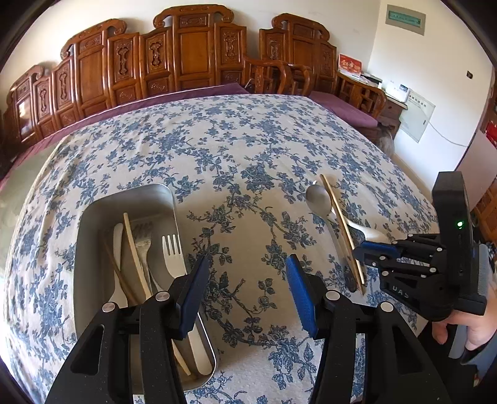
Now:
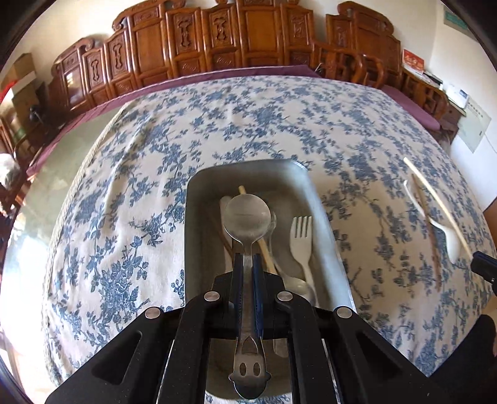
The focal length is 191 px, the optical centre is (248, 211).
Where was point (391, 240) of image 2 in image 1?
[286, 247]
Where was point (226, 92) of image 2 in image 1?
[143, 121]
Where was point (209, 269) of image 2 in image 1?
[105, 287]
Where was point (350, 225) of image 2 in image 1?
[233, 237]
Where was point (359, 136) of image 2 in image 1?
[262, 146]
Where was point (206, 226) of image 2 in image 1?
[103, 251]
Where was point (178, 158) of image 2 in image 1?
[91, 192]
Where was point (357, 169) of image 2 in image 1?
[250, 180]
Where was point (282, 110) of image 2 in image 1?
[187, 133]
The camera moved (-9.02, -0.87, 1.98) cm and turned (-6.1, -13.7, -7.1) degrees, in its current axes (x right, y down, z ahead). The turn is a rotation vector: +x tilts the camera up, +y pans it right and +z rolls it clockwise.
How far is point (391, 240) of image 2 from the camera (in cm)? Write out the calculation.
Match in image 1: (286, 247)
Lens distortion: too large to triangulate
Estimated depth ~ 19.4 cm
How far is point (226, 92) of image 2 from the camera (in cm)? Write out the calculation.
Match in image 1: (143, 121)
Lens distortion: too large to triangulate
Estimated depth ~ 43.4 cm
